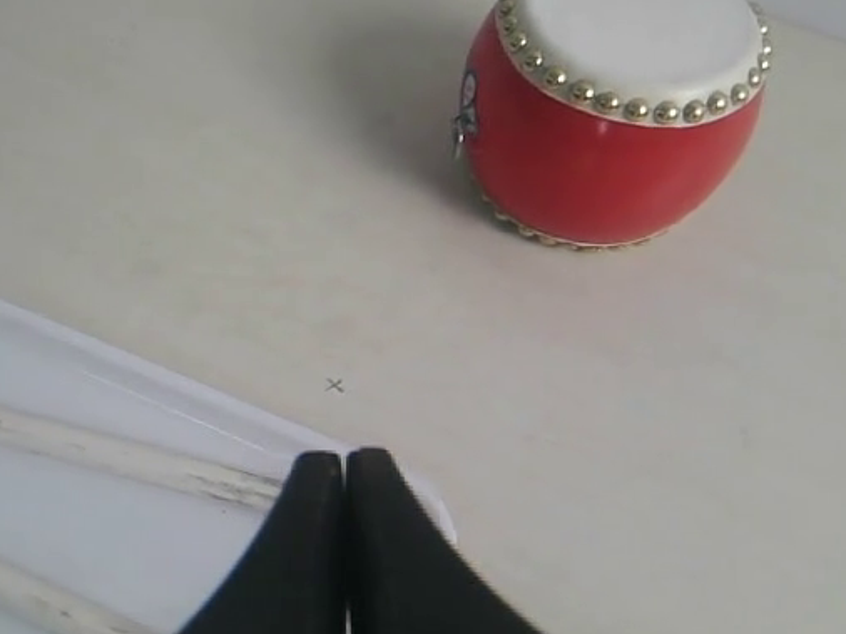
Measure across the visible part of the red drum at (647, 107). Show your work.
True span: about 13.1 cm
Edge pixels: (466, 62), (749, 133)
Span in pixels = sqrt((749 - 466)^2 + (133 - 62)^2) = 292 px
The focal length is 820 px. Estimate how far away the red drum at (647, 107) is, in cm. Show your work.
Depth = focal length * true span / span in pixels = 820 * 13.1 / 292 = 36.8 cm
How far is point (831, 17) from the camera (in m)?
0.524
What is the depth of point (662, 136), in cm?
35.0
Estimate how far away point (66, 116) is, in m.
0.470
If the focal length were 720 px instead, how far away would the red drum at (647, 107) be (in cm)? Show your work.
Depth = focal length * true span / span in pixels = 720 * 13.1 / 292 = 32.3 cm
